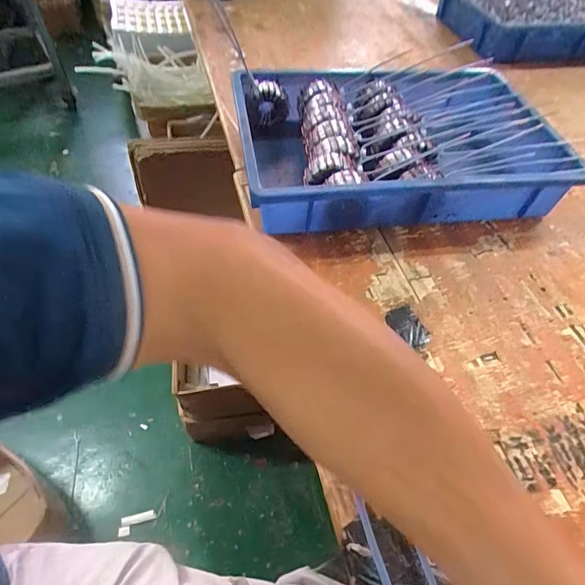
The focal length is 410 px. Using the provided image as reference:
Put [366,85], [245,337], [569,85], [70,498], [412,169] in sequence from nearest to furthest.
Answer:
1. [245,337]
2. [412,169]
3. [366,85]
4. [569,85]
5. [70,498]

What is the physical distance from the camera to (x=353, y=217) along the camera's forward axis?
51.3 cm

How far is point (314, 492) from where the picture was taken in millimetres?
1048

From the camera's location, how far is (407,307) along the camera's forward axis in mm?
478

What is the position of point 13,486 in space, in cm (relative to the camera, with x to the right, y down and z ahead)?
(-70.6, 49.1, 101.4)

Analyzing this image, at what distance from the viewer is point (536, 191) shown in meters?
0.54

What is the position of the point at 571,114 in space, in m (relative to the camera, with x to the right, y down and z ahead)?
(0.531, -0.337, 0.803)

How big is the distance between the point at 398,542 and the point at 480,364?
0.20 m

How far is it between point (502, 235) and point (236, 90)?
1.480ft

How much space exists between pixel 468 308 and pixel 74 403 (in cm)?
106.9

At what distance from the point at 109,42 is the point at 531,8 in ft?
3.28

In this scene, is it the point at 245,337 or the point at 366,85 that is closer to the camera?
the point at 245,337

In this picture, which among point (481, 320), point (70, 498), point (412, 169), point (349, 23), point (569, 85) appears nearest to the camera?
point (481, 320)

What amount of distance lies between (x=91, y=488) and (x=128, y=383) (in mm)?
279

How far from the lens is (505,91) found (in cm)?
67.9

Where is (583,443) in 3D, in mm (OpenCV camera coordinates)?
(279, 146, 395)

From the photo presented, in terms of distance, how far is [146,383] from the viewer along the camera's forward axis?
113.8 cm

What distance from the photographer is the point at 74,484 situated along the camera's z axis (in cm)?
104.1

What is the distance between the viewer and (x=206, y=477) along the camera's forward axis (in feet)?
3.55

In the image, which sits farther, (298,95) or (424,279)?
(298,95)

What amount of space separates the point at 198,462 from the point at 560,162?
1.03 m

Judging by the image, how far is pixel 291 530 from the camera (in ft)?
3.34

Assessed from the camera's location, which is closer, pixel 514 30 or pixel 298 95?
pixel 298 95
